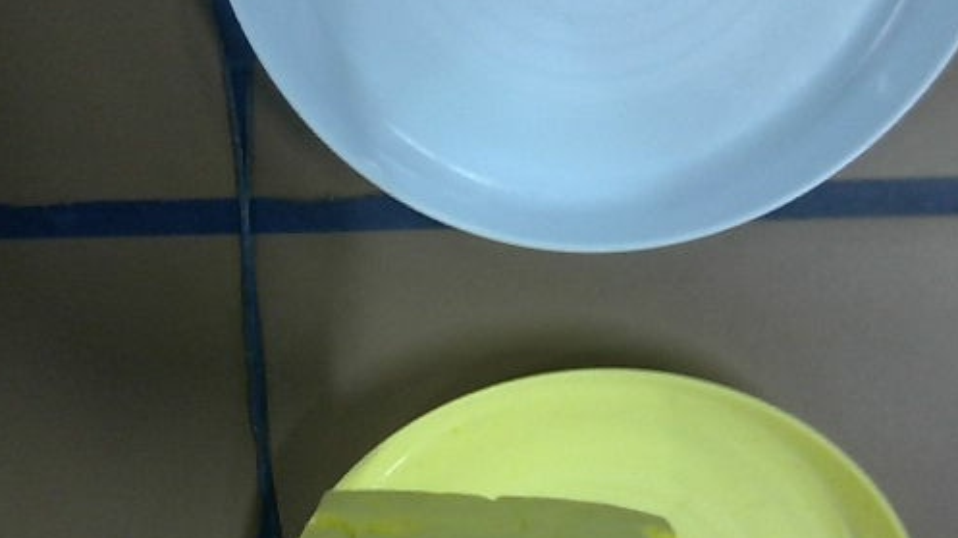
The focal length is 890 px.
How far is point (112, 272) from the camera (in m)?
0.254
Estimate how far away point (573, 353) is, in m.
0.255
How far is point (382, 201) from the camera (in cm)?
24.6
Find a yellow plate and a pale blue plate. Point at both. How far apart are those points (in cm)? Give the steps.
Yellow plate: pixel (756, 525), depth ≈ 26.3 cm
Pale blue plate: pixel (602, 78), depth ≈ 22.9 cm
Offset across the image ≈ 13.3 cm
Depth offset = 26.3 − 22.9 = 3.4 cm
Distance = √(offset across the image² + depth offset²) = √(13.3² + 3.4²) = 13.7 cm
